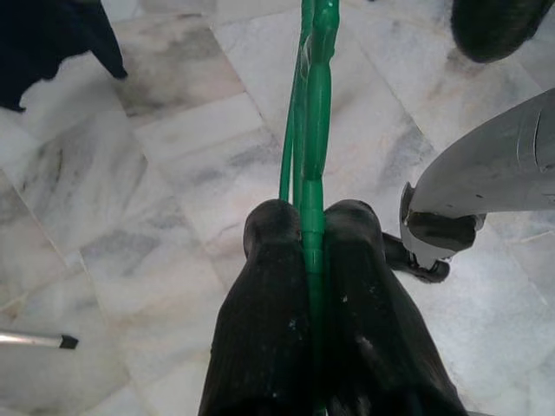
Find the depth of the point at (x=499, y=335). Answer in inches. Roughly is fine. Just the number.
28

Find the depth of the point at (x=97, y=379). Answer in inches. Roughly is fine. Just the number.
29

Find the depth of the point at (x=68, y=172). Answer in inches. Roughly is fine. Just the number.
34

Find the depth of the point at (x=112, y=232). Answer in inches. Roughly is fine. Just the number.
32

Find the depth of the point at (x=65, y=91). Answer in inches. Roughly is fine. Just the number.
36

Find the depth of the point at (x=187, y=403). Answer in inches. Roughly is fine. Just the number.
28

